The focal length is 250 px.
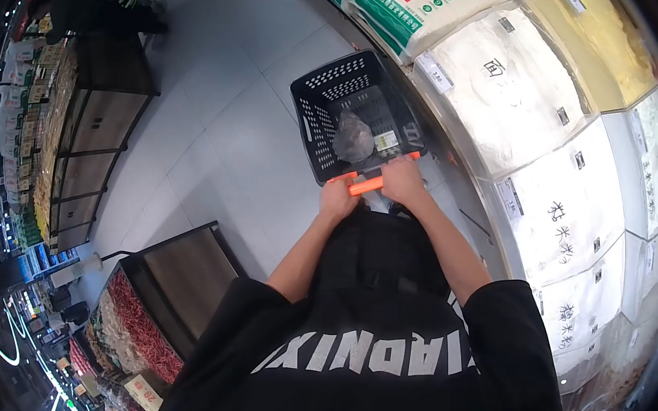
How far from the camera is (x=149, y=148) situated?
1.836m

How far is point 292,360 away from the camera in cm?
21.0

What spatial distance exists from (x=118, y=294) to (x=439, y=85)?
63.96 inches

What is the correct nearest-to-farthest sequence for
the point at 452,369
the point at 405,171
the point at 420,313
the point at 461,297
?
the point at 452,369 < the point at 420,313 < the point at 461,297 < the point at 405,171

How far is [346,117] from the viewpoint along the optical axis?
1.224 meters

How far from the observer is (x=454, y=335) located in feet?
0.749

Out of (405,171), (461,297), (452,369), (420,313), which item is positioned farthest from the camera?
(405,171)

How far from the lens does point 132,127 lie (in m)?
1.846

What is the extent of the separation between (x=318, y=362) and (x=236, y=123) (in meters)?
1.653

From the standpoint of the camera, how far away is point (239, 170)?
5.179ft

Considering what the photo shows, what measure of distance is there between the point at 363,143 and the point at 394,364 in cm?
107.1

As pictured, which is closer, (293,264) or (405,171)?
(293,264)

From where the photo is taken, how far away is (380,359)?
212 millimetres

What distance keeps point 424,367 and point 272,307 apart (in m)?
0.237

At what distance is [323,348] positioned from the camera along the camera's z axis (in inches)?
8.96

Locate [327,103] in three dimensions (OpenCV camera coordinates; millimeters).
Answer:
(-2, -542, 1240)

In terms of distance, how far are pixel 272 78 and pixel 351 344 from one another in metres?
1.601

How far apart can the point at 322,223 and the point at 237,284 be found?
212 millimetres

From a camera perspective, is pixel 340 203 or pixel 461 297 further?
pixel 340 203

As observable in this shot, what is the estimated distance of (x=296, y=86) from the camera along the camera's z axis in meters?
0.921

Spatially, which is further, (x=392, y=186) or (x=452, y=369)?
(x=392, y=186)

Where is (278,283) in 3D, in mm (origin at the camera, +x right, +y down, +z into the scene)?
(-83, 129, 389)

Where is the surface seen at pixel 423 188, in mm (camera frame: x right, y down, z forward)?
(192, -35, 479)
